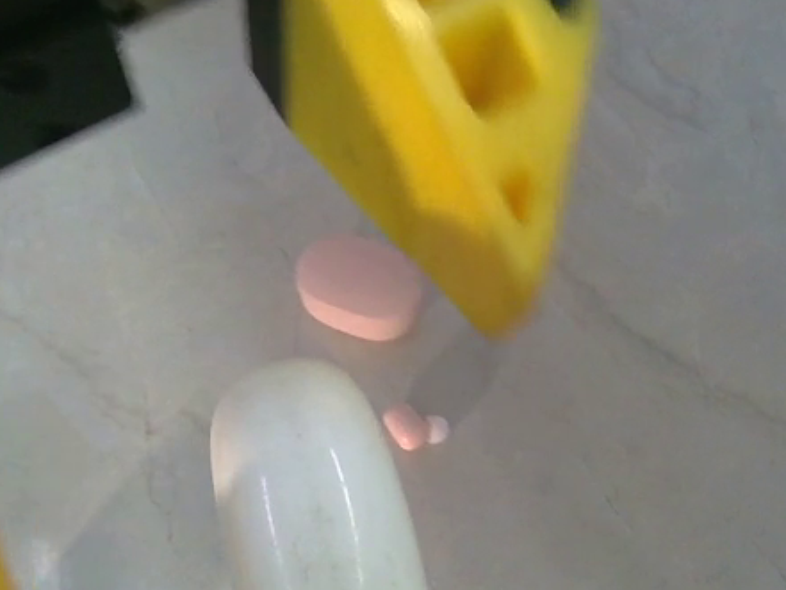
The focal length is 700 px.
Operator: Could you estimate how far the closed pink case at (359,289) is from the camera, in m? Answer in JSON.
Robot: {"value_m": 0.311}
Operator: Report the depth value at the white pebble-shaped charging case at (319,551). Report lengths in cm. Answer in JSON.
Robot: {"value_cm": 6.6}
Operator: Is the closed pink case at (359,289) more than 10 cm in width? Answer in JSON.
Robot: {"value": false}
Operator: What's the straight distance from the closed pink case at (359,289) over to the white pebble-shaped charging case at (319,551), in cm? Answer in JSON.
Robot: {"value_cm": 25.3}
